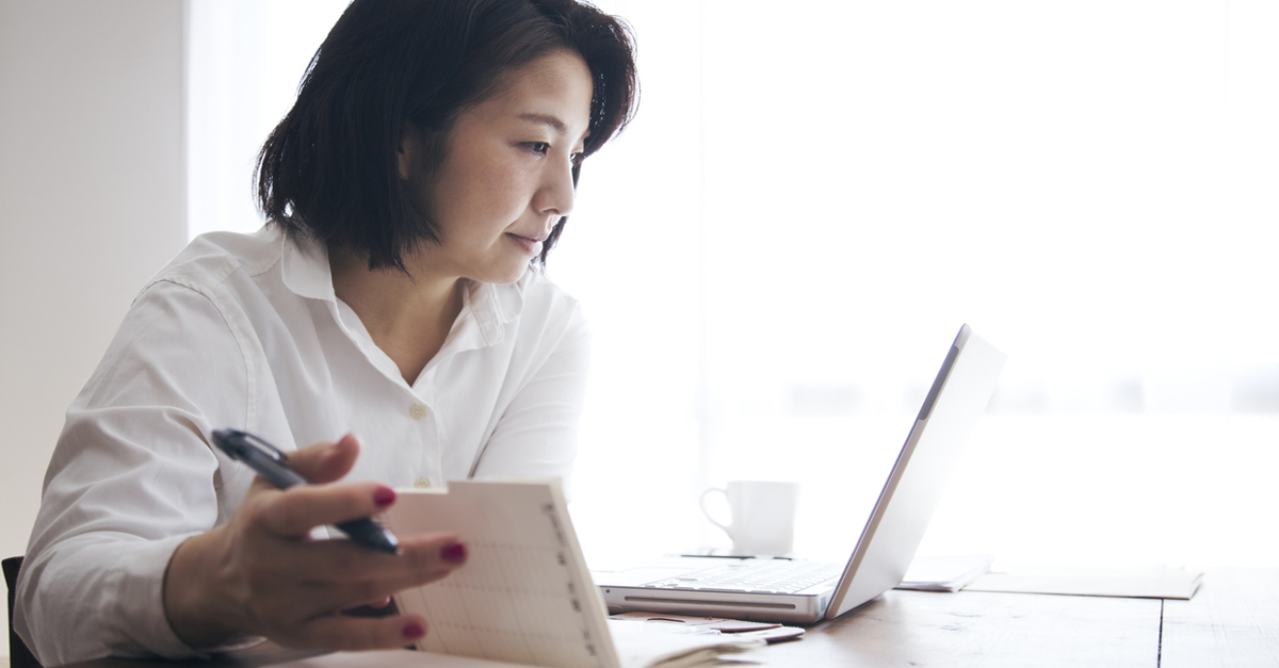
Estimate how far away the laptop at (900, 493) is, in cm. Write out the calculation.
Edges: (612, 610), (1002, 353)
Physical size ~ 40.9 cm
Apparent size = sqrt((1002 - 612)**2 + (610 - 353)**2) = 467 px
Focal length ~ 900 px
Distance from the camera = focal length * physical size / apparent size = 900 * 40.9 / 467 = 78.8 cm
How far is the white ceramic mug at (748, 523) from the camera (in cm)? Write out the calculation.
Edges: (698, 502), (797, 502)
Physical size ~ 13.7 cm
Apparent size = 797 - 698 = 99 px
Distance from the camera = focal length * physical size / apparent size = 900 * 13.7 / 99 = 124.5 cm
